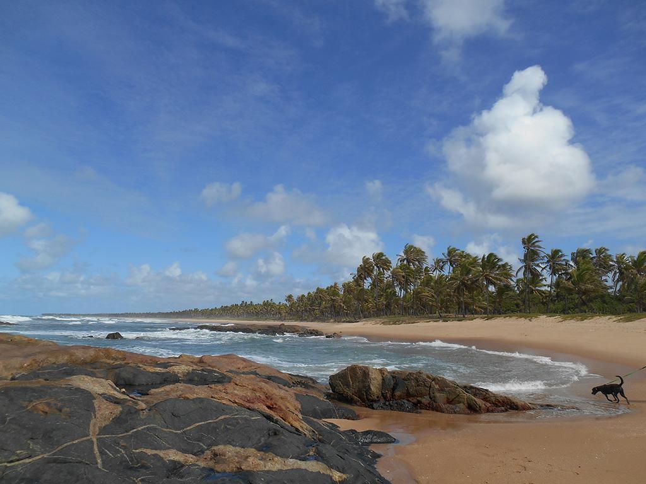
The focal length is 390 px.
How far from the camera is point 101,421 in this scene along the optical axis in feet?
16.2

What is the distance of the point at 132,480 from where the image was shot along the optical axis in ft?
13.8

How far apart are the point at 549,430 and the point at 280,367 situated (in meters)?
13.0

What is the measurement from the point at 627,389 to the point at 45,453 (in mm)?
16461

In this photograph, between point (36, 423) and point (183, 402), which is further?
point (183, 402)

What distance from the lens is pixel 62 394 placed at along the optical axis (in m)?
5.20

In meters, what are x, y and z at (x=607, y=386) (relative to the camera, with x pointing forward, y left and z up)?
(11.72, -8.52, -4.34)

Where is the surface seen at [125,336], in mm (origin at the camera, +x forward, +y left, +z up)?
(48250, 24330, -11640)

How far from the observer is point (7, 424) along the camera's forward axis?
14.5 ft

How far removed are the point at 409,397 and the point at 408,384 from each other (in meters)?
0.39

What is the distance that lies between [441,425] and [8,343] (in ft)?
34.0

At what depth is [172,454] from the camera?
4.78 m

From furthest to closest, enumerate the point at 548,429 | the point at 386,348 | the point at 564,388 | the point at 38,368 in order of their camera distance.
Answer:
the point at 386,348, the point at 564,388, the point at 548,429, the point at 38,368

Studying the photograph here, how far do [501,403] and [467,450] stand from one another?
418cm

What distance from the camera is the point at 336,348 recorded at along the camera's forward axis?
3209cm

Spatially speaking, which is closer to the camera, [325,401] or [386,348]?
[325,401]

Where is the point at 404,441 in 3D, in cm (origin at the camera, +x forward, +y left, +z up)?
(827, -171, -422)

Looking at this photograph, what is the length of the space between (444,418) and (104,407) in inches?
325

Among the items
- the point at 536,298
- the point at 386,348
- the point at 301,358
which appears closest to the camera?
the point at 301,358

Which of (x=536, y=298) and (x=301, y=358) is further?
(x=536, y=298)

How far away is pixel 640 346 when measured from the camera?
74.1 ft

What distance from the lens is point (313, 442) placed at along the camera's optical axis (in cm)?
596

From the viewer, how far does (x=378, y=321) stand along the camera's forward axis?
73875mm
